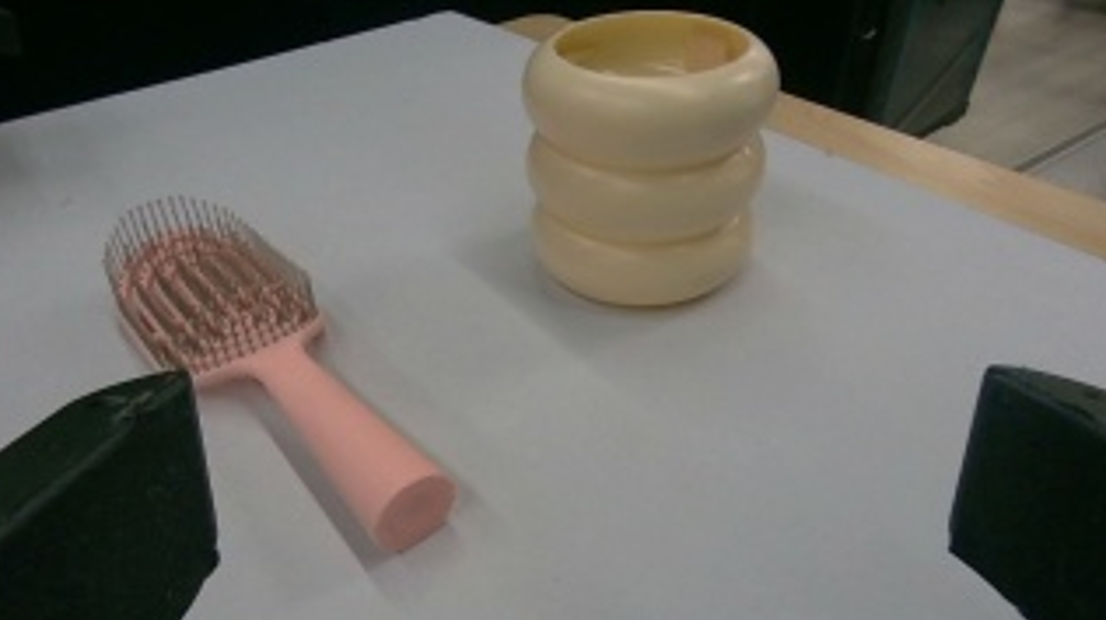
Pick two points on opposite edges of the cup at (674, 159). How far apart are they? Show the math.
True size ≈ 9.8 cm
Edges: (526, 159), (764, 159)
Size in pixels = 764 − 526 = 238 px
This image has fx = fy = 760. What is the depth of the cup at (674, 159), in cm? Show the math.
Distance = focal length × true size ÷ size in pixels = 760 × 9.8 ÷ 238 = 31.3 cm
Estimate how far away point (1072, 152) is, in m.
1.95
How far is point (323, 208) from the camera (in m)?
0.42
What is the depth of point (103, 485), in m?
0.07
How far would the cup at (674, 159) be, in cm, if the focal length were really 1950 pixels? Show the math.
Distance = focal length × true size ÷ size in pixels = 1950 × 9.8 ÷ 238 = 80.3 cm
